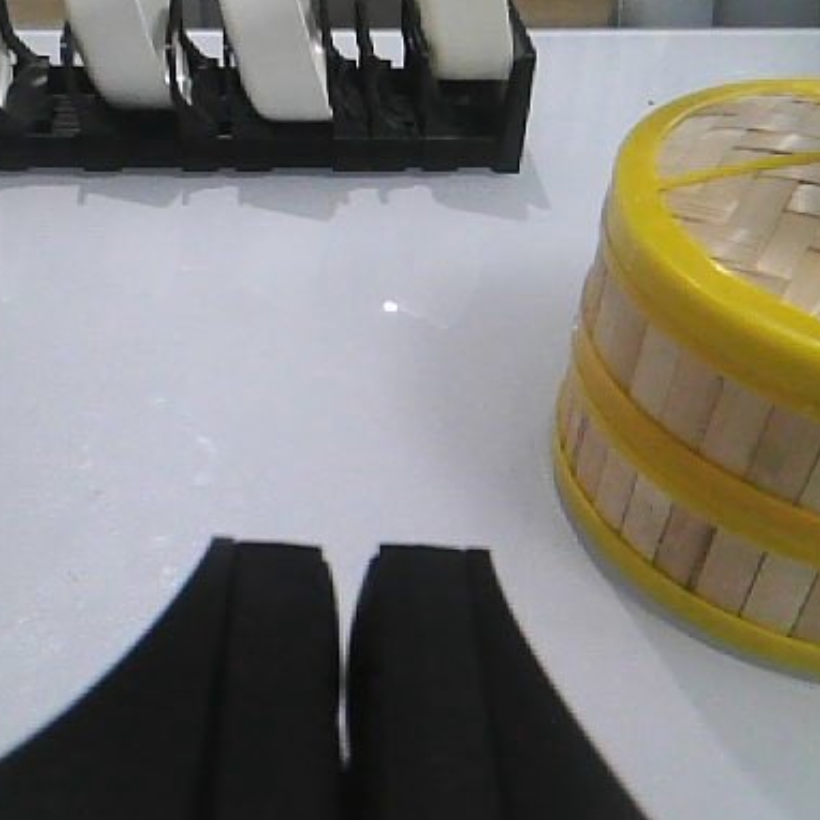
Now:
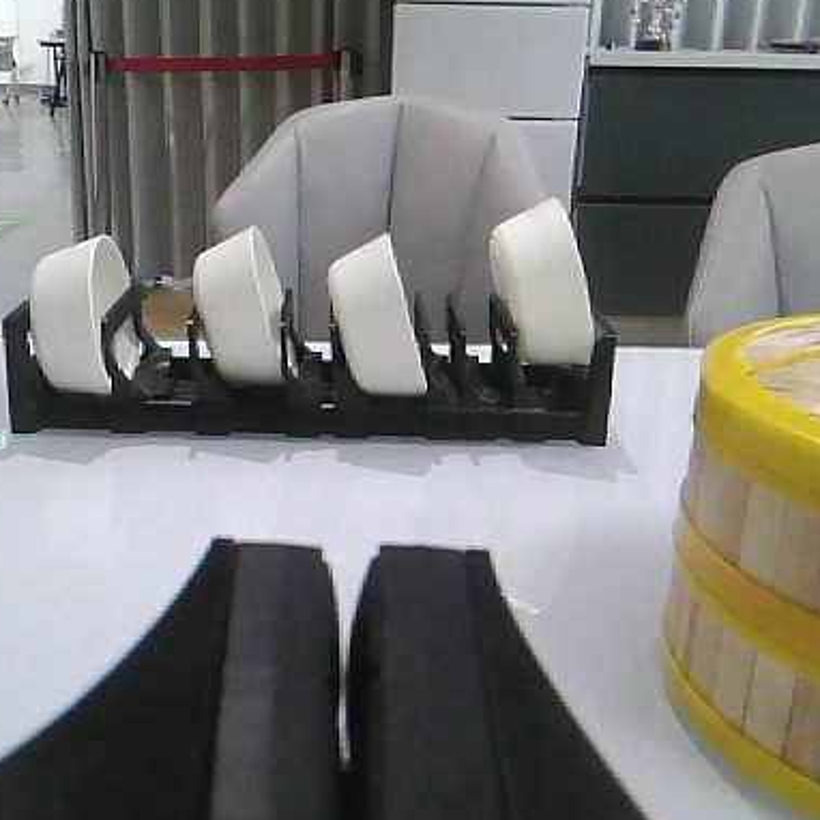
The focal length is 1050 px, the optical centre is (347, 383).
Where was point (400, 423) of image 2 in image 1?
[304, 154]
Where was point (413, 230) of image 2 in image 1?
out of view
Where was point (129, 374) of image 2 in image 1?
[2, 100]
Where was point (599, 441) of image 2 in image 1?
[513, 167]
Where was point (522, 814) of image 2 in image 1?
on the gripper
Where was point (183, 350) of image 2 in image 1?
[63, 49]
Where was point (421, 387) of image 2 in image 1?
[327, 112]
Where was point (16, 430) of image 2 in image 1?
out of view
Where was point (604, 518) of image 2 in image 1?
[511, 268]
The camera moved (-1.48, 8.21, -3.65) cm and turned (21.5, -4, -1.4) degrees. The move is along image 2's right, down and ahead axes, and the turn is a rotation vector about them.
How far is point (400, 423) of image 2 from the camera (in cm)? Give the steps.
Match in image 1: (304, 154)
Lens distortion: small
With the camera's turn undone = (304, 154) rotated by (-21.5, 4, 1.4) degrees = (379, 553)
Parallax in y = 553 - 423 = 130 px
Pixels from centre = 553 - 383 = 170 px
Depth = (focal length * move down - pixels from centre * move ahead) / parallax = (1050 * 8.21 - 170 * (-3.65)) / 130 = (8620.5 - (-620.5)) / 130 = 9241 / 130 = 71.1 cm
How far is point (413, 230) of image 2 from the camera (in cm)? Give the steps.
Match in image 1: out of view, so can't triangulate
Estimated depth ~ 156.3 cm
